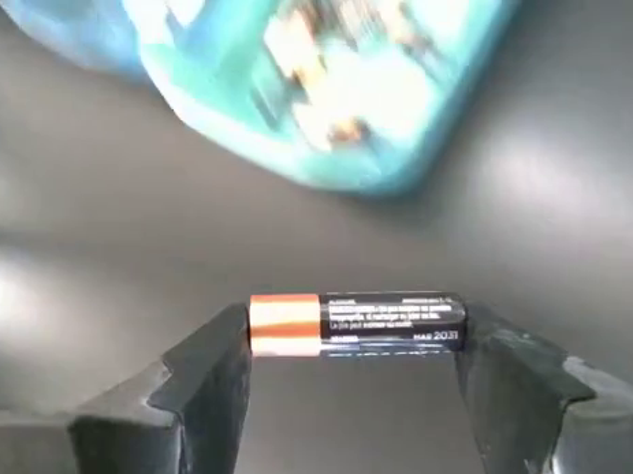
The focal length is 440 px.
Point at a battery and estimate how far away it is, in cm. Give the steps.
Location: (365, 323)
Edge pixels: (250, 326), (465, 322)
Apparent span = √((465 - 250)² + (326 - 322)²) = 215 px
Real span ≈ 4.5 cm
Depth = focal length · real span / apparent span = 440 · 4.5 / 215 = 9.2 cm
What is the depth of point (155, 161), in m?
0.30
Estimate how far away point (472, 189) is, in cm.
22.4
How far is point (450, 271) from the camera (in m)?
0.22
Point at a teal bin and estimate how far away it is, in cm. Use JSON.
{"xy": [323, 84], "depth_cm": 24.4}
